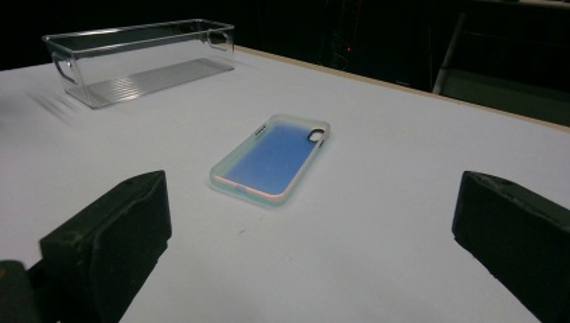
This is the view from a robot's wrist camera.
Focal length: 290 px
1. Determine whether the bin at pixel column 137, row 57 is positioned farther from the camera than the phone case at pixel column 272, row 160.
Yep.
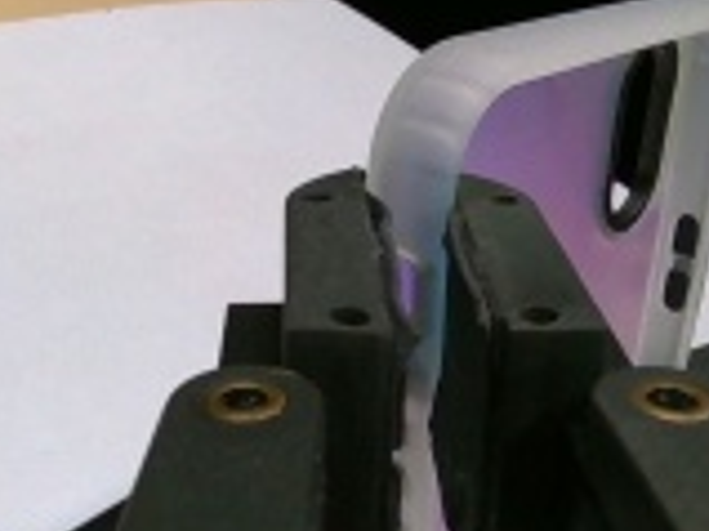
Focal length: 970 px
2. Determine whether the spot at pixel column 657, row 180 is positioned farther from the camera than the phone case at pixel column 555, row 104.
Yep.
